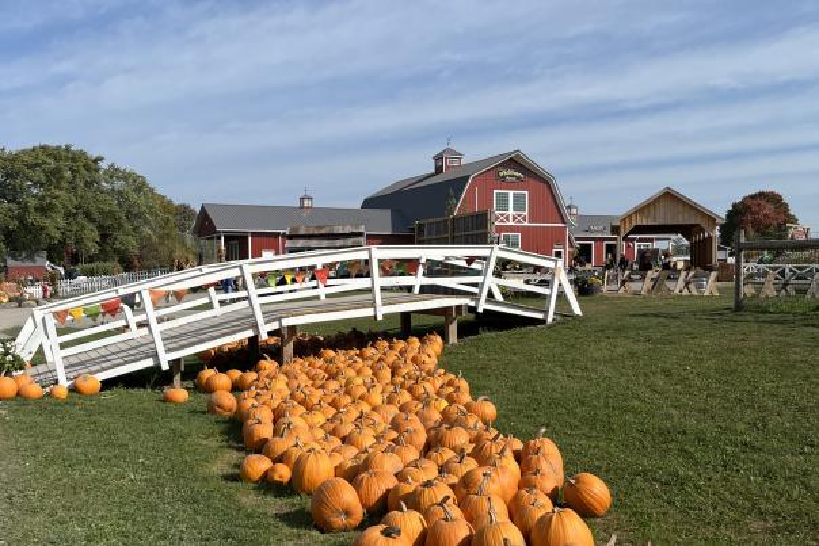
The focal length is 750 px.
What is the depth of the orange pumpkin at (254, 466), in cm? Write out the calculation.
Opposite edges: (239, 466), (271, 466)
Actual span ≈ 23.7 cm
Span in the image = 271 - 239 = 32 px
Distance from the camera = focal length × actual span / span in the image = 750 × 23.7 / 32 = 555.5 cm
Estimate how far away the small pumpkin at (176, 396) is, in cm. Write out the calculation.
Opposite edges: (163, 395), (189, 395)
Actual span ≈ 30.0 cm
Span in the image = 189 - 163 = 26 px
Distance from the camera = focal length × actual span / span in the image = 750 × 30.0 / 26 = 865.4 cm
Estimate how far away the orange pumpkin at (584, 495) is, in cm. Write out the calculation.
Opposite edges: (562, 494), (612, 495)
Actual span ≈ 30.0 cm
Span in the image = √((612 - 562)² + (495 - 494)²) = 50 px
Distance from the camera = focal length × actual span / span in the image = 750 × 30.0 / 50 = 450.0 cm
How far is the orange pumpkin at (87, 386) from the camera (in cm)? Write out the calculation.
Opposite edges: (73, 385), (101, 385)
Actual span ≈ 33.1 cm
Span in the image = 101 - 73 = 28 px
Distance from the camera = focal length × actual span / span in the image = 750 × 33.1 / 28 = 886.6 cm
